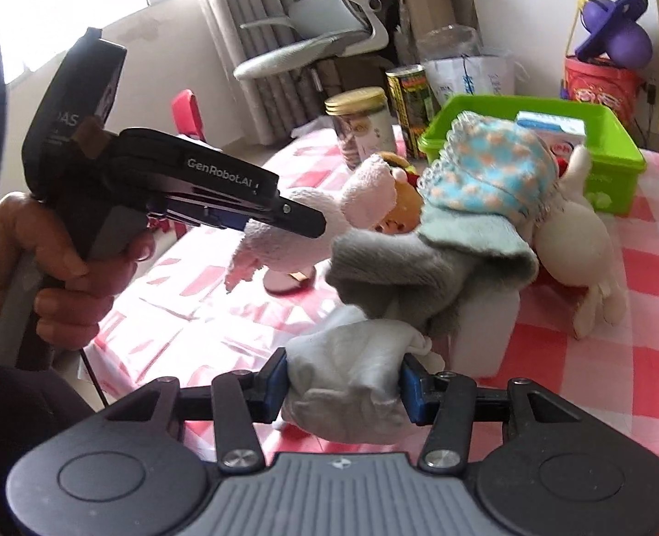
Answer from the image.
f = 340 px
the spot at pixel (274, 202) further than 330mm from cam no
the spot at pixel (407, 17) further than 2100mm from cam no
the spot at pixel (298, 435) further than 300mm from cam no
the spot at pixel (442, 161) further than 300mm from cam no
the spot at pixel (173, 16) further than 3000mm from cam no
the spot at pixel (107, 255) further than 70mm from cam yes
